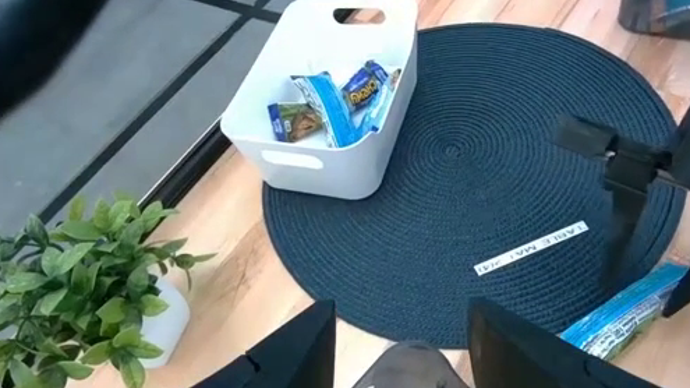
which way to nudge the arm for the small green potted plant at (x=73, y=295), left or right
Left
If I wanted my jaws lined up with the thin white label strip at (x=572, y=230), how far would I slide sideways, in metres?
Right 0.160 m
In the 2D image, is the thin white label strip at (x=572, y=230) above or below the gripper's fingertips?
Above
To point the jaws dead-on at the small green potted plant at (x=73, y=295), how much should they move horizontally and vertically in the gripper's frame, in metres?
Left 0.189 m; down 0.069 m
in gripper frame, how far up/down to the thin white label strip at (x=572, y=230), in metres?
Down 0.062 m
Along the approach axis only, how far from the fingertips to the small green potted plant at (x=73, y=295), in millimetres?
Roughly 150 mm
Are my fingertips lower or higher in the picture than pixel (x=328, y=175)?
Lower
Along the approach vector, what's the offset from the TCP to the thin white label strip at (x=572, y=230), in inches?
Roughly 10.0 in
